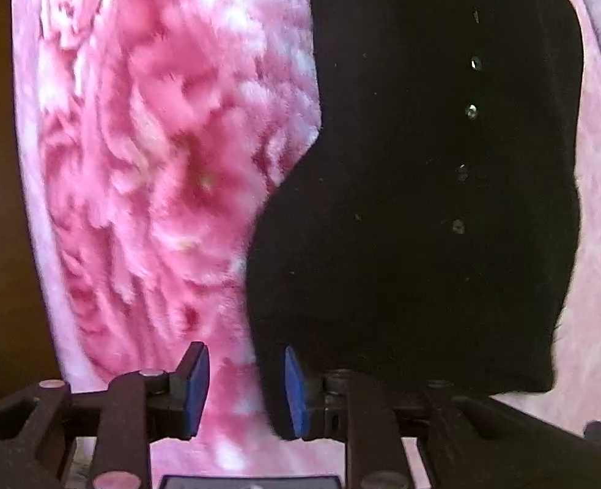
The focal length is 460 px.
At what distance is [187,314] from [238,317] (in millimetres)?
22

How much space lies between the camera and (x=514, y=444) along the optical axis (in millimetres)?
68

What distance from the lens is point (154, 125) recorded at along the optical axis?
179mm

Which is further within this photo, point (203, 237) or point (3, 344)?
point (3, 344)

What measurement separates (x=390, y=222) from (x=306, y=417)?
0.413 feet

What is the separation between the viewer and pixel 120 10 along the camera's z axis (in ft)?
0.583

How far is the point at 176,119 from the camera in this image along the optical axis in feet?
0.595

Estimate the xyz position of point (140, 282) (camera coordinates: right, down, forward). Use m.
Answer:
(-0.076, 0.018, 0.209)

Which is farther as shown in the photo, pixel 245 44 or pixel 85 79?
pixel 85 79

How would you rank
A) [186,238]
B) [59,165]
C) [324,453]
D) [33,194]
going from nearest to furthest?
[186,238] → [324,453] → [59,165] → [33,194]

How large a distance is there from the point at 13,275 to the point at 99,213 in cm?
54.8

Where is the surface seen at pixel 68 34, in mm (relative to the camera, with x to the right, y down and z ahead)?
(-148, -138, 245)

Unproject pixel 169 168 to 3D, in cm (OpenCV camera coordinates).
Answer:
(-5.4, -3.1, 18.0)

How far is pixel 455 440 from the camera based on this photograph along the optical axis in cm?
7.3

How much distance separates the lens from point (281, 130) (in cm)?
20.5

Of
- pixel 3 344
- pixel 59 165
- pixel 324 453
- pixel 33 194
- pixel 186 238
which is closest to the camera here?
pixel 186 238

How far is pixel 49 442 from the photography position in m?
0.068

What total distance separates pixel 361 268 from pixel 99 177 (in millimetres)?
148

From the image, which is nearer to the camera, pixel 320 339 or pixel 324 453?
pixel 320 339

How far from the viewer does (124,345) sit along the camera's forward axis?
0.249 meters

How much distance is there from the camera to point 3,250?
0.639 meters

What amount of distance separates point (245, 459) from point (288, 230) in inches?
4.46

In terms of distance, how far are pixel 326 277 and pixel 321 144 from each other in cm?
6.3
